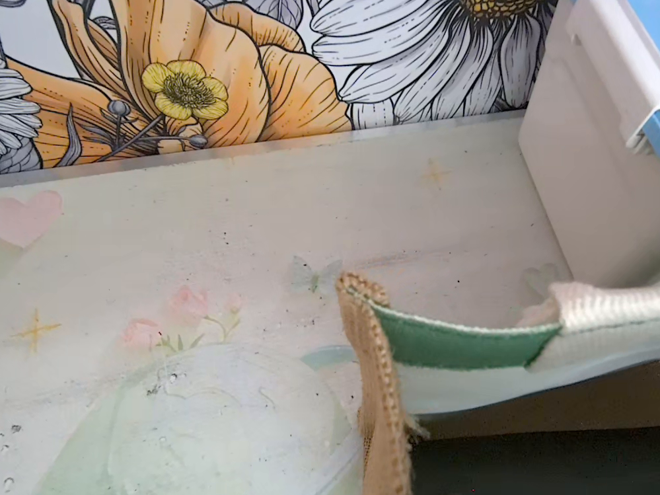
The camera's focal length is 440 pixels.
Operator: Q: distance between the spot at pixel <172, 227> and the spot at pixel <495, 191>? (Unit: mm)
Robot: Somewhere around 280 mm.
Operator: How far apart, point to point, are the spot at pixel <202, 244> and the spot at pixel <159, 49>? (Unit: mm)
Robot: 141 mm
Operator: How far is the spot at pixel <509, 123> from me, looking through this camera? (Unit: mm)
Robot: Looks like 441 mm.
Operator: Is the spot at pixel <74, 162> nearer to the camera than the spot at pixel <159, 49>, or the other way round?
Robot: The nearer one is the spot at pixel <159, 49>.
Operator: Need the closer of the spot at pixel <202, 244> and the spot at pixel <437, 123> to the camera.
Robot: the spot at pixel <202, 244>
